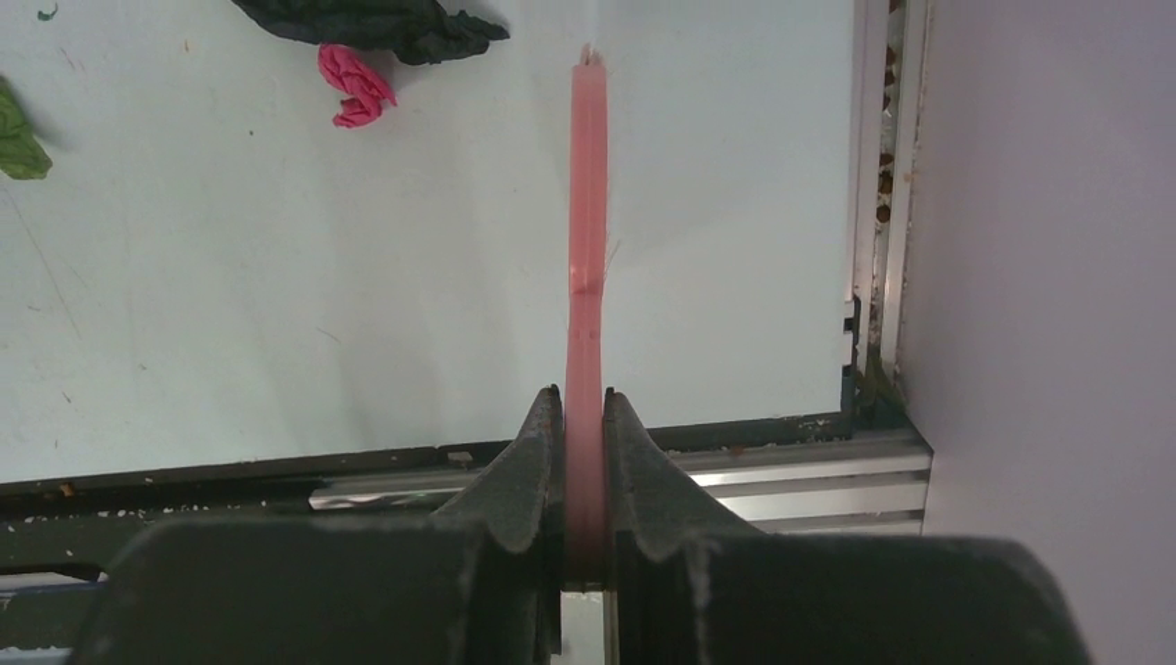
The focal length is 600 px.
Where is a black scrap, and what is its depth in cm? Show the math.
Location: (409, 28)
Endpoints: (271, 32), (506, 32)
Apparent size = 506 - 271 = 235 px
True size ≈ 10.2 cm
Distance from the camera = focal length × true size / apparent size = 600 × 10.2 / 235 = 26.0 cm
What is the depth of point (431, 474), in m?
0.370
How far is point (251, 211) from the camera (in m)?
0.306
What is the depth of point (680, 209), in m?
0.296
